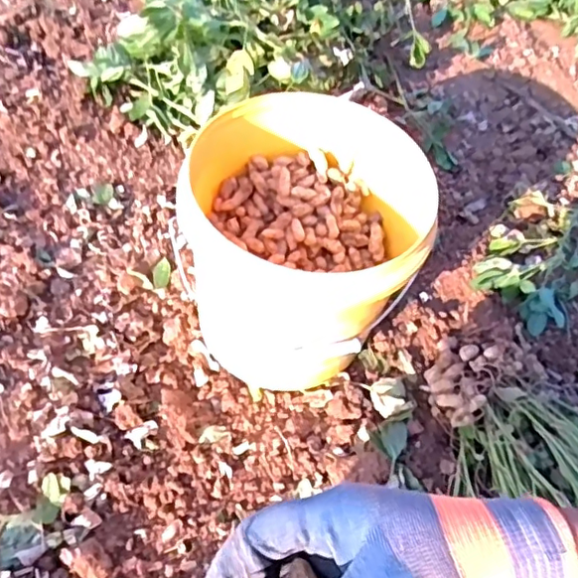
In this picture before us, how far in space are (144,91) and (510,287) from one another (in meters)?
0.630

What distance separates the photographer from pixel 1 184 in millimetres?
870

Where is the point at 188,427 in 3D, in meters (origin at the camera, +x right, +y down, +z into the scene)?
(-0.119, 0.163, 0.707)

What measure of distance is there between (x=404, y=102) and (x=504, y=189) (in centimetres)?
23.0

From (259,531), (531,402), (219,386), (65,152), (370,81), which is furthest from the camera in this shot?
(370,81)

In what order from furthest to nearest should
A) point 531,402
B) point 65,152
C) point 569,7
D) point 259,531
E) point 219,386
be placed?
point 569,7
point 65,152
point 219,386
point 531,402
point 259,531

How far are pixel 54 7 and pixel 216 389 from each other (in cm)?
79.8

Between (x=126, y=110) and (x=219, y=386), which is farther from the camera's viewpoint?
(x=126, y=110)

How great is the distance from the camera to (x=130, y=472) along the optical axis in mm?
677

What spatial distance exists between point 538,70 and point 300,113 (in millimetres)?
708

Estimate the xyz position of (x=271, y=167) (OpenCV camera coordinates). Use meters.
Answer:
(-0.021, -0.145, 0.714)

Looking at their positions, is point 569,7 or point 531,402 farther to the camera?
point 569,7

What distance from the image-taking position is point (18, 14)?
3.522ft

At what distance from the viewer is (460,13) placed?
123.0 cm

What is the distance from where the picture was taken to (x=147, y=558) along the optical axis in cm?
62.7

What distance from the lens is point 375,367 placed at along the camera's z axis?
0.762 m

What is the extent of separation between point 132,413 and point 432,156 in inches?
24.66

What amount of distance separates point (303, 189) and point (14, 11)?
0.739 metres

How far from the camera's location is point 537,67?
1162mm

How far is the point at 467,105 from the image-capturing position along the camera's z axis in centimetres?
109.6

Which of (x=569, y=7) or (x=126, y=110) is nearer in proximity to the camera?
(x=126, y=110)

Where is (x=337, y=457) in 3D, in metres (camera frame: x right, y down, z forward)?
(0.055, 0.193, 0.688)

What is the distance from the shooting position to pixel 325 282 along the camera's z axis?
1.878ft
